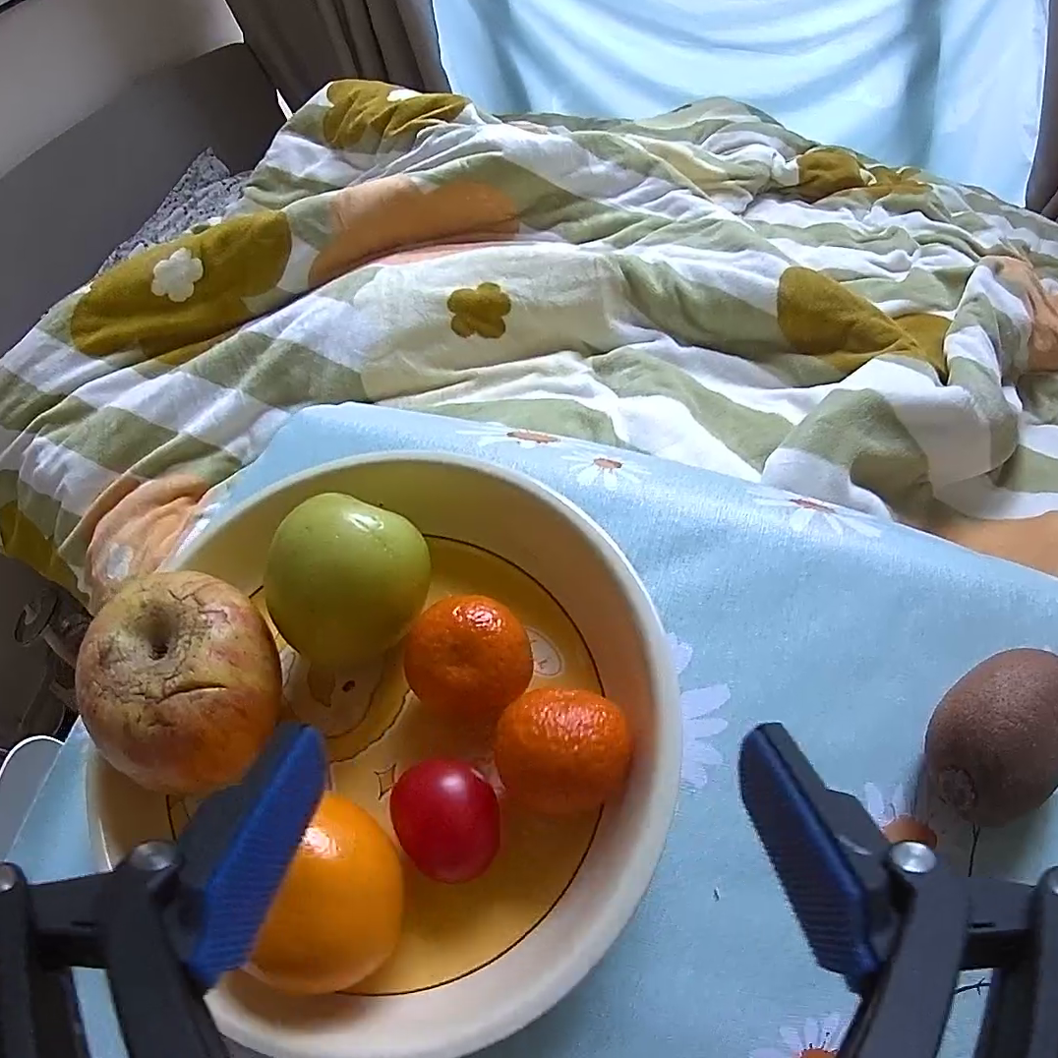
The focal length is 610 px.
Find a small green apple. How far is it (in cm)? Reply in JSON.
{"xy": [347, 569], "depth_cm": 17.2}
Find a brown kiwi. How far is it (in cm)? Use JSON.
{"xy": [1003, 737], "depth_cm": 12.5}
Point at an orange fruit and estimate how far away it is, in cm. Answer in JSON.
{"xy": [330, 928], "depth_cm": 11.9}
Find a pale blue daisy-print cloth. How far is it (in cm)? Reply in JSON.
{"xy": [828, 622], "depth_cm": 18.9}
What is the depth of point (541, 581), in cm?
20.4
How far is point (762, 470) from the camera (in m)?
0.386
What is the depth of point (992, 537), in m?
0.361
